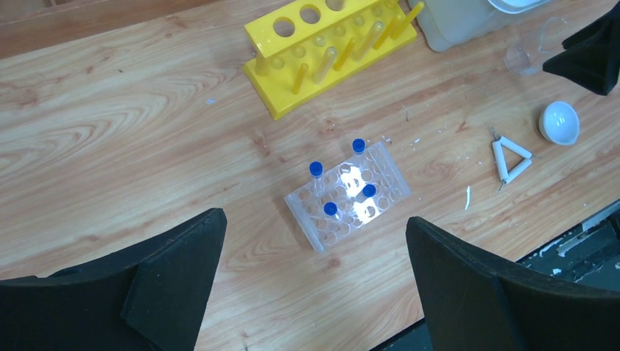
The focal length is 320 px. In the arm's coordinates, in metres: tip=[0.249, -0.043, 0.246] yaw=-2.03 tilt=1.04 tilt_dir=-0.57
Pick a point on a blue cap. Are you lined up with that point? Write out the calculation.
Blue cap: pixel (330, 208)
Going straight down, the gripper lands at: (279, 224)
Error right in the image ≈ 0.044 m
Error up in the image ≈ 0.015 m
Image right, in the arm's axes = (cos(yaw), sin(yaw)) = (cos(-2.03), sin(-2.03)) = (-0.443, -0.896)
Image up, in the arm's axes = (-sin(yaw), cos(yaw)) = (0.896, -0.443)
Move = error right · image right + error up · image up = 0.044 · (-0.443, -0.896) + 0.015 · (0.896, -0.443) = (-0.006, -0.046) m
New position = tip + move = (0.249, -0.043) + (-0.006, -0.046) = (0.243, -0.089) m
Distance to move = √((-0.006)² + (-0.046)²) = 0.046 m
Lined up (within 0.02 m)? 0.046 ≥ 0.02, so no
